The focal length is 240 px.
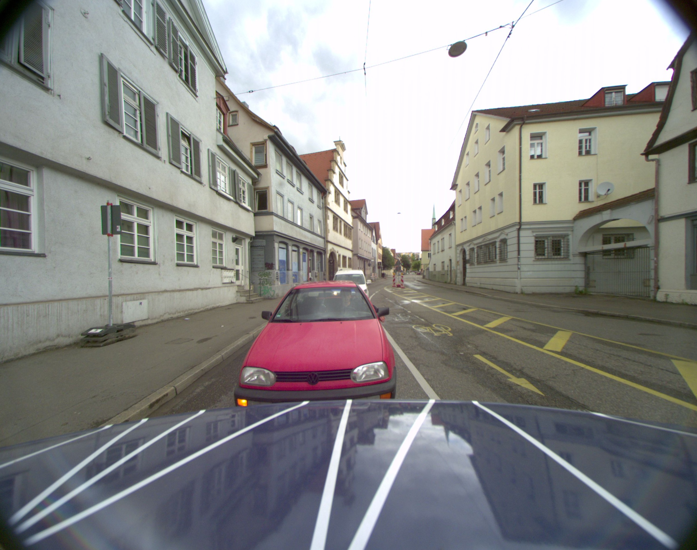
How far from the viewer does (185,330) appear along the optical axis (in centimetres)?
692

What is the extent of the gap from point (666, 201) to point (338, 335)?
15702 millimetres

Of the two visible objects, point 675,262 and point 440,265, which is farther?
point 440,265

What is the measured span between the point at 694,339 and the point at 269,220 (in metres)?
16.1

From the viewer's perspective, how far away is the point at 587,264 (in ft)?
48.4

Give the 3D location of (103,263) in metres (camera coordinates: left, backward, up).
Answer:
(5.17, -5.13, 0.30)

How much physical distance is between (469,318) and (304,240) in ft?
44.2

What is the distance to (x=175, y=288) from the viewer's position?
26.4 feet

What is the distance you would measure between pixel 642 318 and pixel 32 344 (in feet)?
51.7

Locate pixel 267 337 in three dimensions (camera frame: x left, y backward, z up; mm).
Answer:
(1056, -3141, -769)

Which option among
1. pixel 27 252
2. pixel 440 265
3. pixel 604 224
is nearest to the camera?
pixel 27 252

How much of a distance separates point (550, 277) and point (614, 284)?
3.63 meters

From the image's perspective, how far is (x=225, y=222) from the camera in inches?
421

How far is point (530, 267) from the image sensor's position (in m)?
15.5

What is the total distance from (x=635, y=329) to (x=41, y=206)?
14415mm

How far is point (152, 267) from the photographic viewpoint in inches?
283

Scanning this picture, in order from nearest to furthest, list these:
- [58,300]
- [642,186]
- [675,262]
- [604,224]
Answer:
[58,300], [675,262], [604,224], [642,186]

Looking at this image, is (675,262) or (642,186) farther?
(642,186)

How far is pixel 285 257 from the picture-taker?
629 inches

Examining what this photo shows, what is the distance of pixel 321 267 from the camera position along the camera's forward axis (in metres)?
23.4

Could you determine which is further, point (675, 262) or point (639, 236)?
point (639, 236)

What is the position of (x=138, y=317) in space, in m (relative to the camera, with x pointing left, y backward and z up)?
(5.63, -6.51, -1.06)

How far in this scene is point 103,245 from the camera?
5.19m
